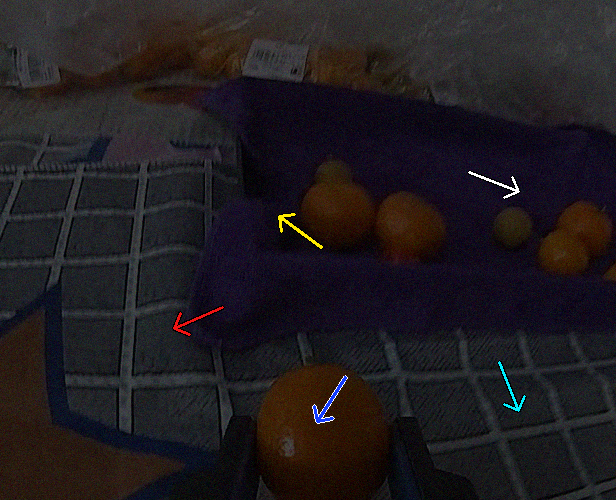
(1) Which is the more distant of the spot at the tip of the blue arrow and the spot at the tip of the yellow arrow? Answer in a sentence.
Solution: That's the spot at the tip of the yellow arrow.
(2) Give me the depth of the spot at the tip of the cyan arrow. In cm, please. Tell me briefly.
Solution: Roughly 22.6 cm.
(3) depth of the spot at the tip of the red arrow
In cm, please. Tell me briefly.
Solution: About 21.9 cm.
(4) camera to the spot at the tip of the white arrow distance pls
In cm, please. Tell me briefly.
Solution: 38.1 cm, roughly.
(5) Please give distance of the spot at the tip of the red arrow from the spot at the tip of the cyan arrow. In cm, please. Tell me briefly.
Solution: Just about 16.9 cm.
